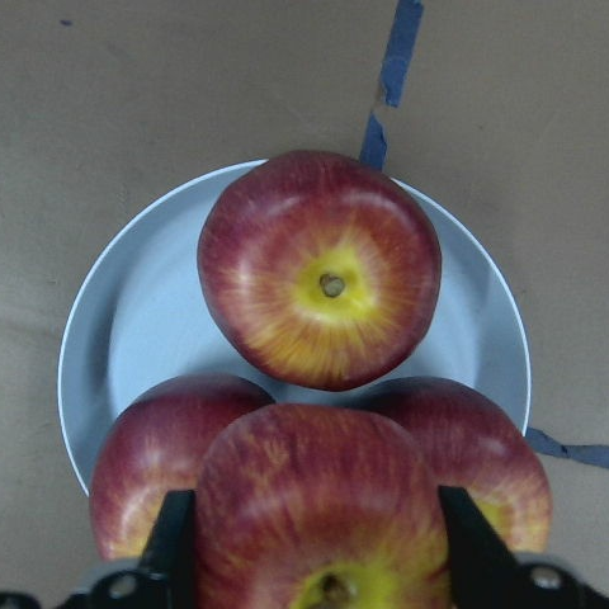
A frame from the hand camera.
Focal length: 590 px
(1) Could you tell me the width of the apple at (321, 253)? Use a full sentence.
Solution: The real width of the apple at (321, 253) is roughly 7.5 centimetres.
